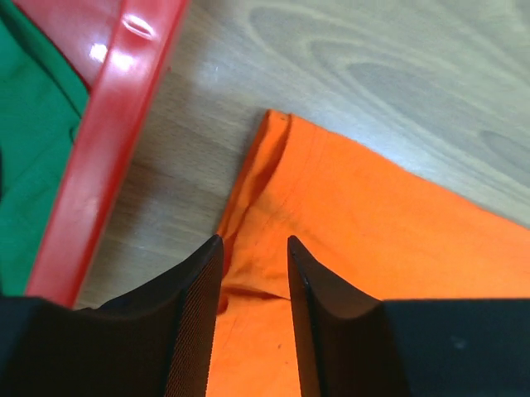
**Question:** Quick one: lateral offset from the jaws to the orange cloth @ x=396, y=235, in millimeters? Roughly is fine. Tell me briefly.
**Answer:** About 87 mm right.

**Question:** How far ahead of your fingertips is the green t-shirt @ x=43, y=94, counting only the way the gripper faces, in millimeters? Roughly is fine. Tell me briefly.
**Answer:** About 45 mm.

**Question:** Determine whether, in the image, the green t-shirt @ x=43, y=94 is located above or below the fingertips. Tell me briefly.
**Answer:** The green t-shirt @ x=43, y=94 appears above the fingertips in the image.

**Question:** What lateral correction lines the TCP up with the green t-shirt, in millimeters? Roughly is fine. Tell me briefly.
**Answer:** Maybe 91 mm left.

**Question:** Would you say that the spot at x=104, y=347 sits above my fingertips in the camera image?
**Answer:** No.

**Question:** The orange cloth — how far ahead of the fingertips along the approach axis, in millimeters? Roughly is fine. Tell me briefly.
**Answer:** Around 32 mm forward.

